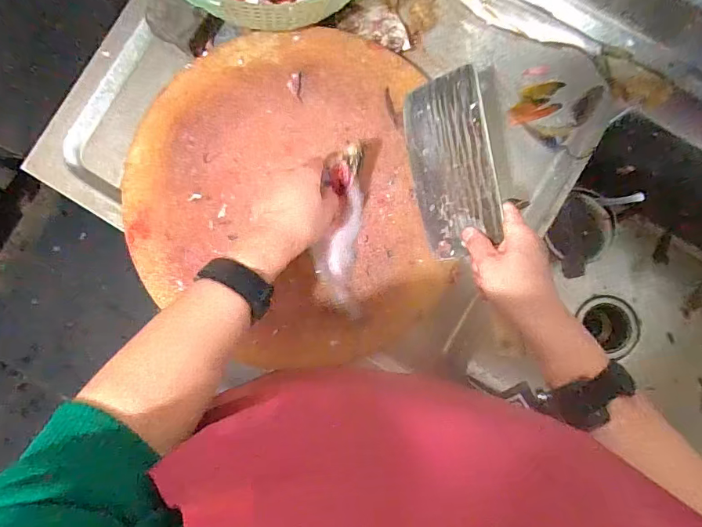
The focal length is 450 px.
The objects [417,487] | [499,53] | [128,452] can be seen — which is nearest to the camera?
[417,487]

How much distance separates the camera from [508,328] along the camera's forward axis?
451 millimetres

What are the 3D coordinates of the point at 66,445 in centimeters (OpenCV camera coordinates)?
(-17.0, 10.8, 26.1)

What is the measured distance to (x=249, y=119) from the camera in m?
0.546

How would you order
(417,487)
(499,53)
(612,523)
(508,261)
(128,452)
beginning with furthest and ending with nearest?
(499,53), (508,261), (128,452), (417,487), (612,523)

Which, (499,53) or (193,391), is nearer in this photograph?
(193,391)

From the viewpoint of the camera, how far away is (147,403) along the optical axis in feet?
0.968

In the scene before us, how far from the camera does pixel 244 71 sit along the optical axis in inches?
21.50

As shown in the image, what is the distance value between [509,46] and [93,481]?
645mm

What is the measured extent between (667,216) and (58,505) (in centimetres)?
91.9

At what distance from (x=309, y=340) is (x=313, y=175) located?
19.2 centimetres

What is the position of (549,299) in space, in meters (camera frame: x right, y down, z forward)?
(0.172, 0.032, 0.392)

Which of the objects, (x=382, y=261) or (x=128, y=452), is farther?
(x=382, y=261)

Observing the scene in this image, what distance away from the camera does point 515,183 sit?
22.96 inches

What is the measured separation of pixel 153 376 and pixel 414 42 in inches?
20.10

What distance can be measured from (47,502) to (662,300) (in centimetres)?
93.9

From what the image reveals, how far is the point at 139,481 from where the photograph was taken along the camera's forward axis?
0.245 m

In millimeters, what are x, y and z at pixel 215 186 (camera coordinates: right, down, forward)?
(-166, -94, 539)

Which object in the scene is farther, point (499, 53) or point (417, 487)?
point (499, 53)

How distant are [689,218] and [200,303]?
80.2cm

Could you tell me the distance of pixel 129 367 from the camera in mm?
308

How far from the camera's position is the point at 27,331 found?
1389 millimetres

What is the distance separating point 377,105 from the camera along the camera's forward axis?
1.800 ft
